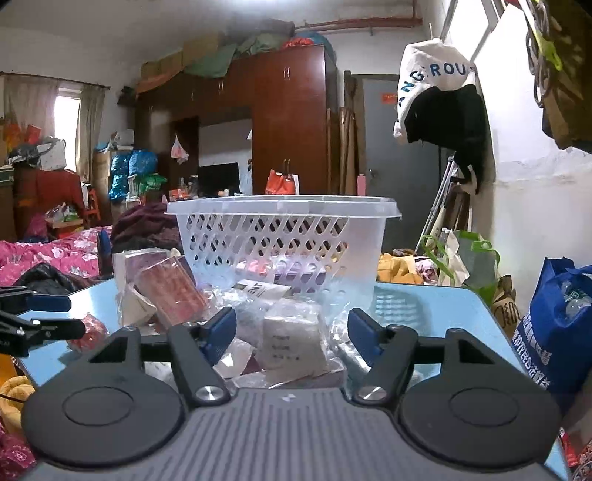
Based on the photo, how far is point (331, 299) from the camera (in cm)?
28.5

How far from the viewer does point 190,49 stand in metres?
2.616

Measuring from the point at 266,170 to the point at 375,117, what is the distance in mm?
1218

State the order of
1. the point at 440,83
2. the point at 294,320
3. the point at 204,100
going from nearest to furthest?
the point at 294,320 < the point at 440,83 < the point at 204,100

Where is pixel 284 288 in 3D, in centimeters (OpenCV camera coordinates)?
(-0.8, 3.7, 24.4)

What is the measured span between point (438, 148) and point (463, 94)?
1.479 meters

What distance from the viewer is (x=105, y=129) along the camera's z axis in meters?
3.003

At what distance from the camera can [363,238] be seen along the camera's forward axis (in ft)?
0.855

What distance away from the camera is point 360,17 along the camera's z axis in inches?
89.64

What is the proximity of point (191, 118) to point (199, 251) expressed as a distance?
3199 millimetres

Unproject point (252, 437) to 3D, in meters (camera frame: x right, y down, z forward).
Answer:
(-0.008, 0.037, 0.044)

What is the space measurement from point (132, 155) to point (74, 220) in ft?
3.583

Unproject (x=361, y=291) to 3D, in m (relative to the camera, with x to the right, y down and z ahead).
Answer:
(0.072, 0.046, 0.283)

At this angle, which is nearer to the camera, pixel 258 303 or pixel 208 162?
pixel 258 303

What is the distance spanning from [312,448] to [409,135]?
4.574 ft

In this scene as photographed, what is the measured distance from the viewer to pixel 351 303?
0.286 m

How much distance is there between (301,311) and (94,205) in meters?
3.862

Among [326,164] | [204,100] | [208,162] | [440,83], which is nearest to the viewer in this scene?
[440,83]

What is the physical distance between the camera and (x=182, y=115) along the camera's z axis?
2.853 metres

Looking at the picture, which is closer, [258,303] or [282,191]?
[258,303]

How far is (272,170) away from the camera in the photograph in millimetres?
2617

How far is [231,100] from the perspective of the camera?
2604 millimetres

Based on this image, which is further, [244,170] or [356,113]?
[244,170]
